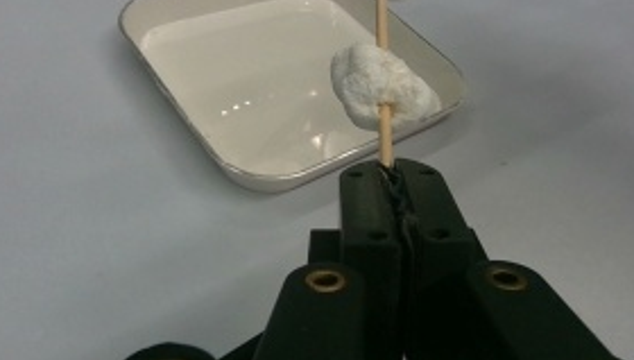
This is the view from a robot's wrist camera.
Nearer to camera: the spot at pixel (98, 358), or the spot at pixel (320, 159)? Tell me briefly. The spot at pixel (98, 358).
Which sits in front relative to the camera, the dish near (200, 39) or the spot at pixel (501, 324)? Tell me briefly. The spot at pixel (501, 324).
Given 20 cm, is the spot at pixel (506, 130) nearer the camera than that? nope
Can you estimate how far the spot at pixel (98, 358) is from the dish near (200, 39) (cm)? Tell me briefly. ~18.3 cm
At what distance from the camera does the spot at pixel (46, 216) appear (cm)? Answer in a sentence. The depth is 20.3 cm.
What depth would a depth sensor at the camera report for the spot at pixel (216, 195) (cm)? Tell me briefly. 22.1 cm, roughly.
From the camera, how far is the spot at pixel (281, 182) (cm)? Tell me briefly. Around 21.4 cm.
